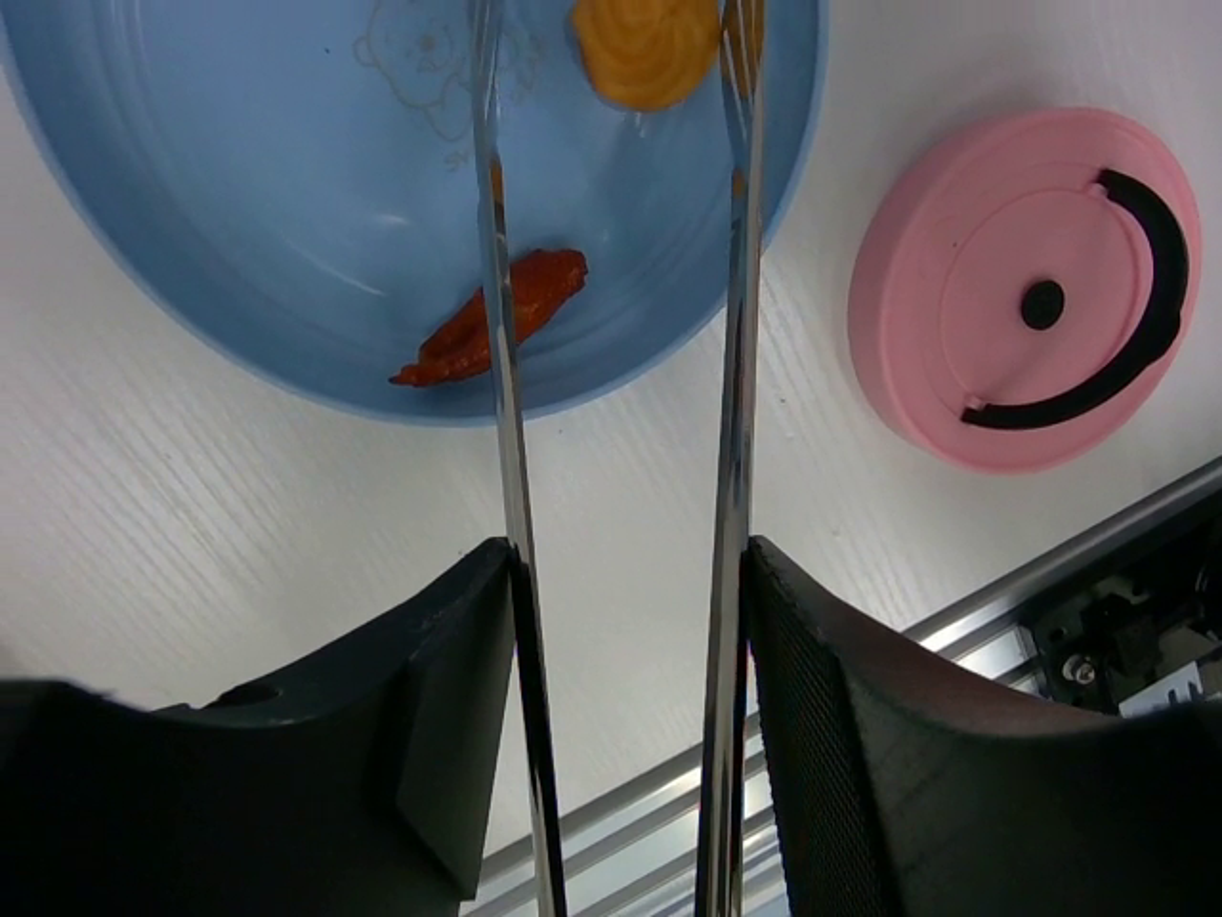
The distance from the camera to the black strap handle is 21.7cm.
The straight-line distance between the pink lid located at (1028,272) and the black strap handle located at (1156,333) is 4.4cm.
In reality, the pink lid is 9.6cm wide.
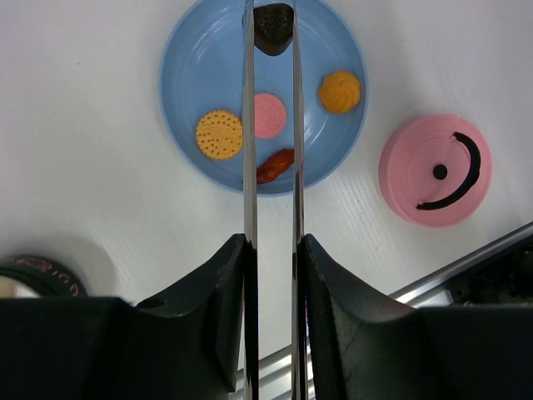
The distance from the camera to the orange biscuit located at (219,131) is 31.4cm.
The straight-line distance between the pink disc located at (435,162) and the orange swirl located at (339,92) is 13.2cm.
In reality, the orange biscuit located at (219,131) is 4.4cm wide.
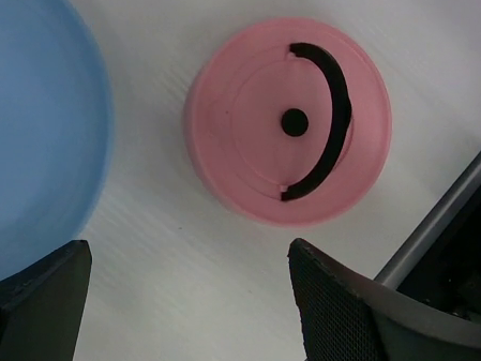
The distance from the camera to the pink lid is 24.2cm.
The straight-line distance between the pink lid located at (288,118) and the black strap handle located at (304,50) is 3.8cm.
